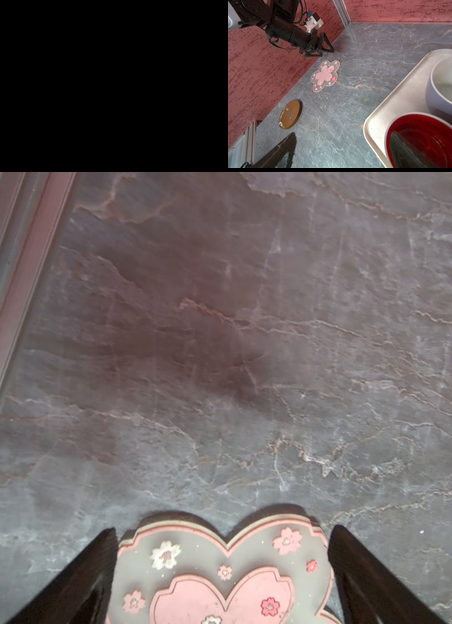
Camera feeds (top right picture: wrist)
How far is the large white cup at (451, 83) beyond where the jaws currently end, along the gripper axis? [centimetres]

10.0 centimetres

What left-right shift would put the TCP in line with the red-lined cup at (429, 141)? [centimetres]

Right 14.8 centimetres

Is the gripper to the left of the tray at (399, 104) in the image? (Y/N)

Y

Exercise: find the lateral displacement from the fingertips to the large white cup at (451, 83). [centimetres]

Right 21.2 centimetres

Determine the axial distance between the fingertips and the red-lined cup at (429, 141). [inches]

1.6 inches

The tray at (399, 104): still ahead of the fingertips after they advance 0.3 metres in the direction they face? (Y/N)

N

